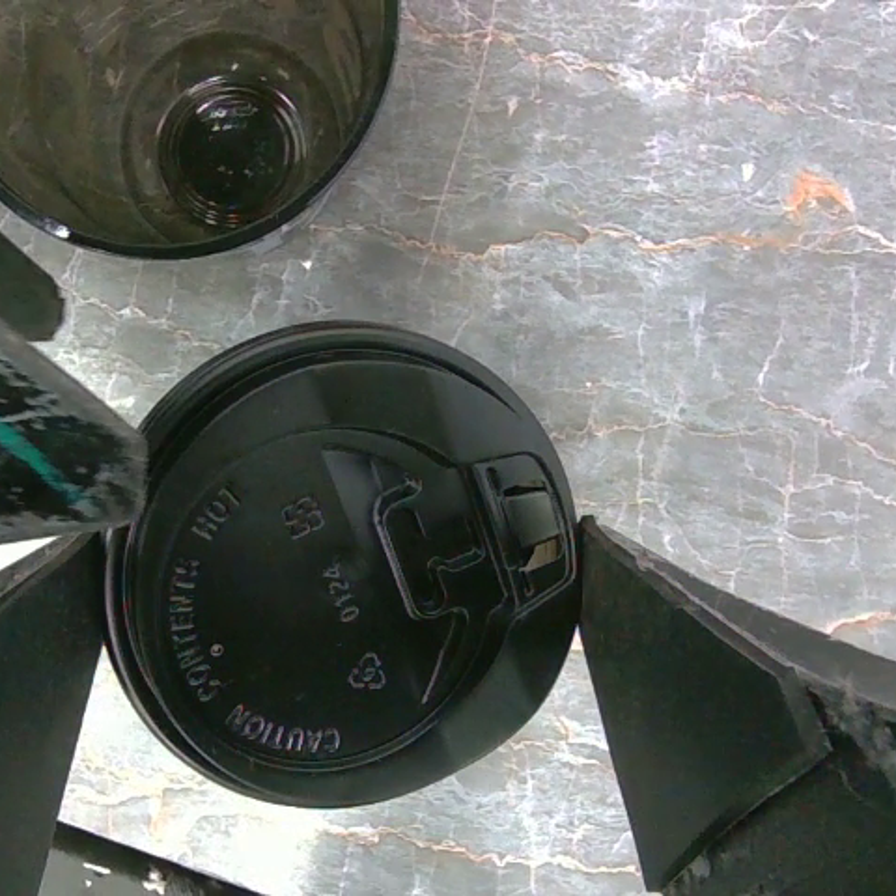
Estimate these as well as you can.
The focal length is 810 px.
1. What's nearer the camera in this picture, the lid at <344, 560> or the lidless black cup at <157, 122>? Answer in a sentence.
Of the lid at <344, 560> and the lidless black cup at <157, 122>, the lower depth value goes to the lid.
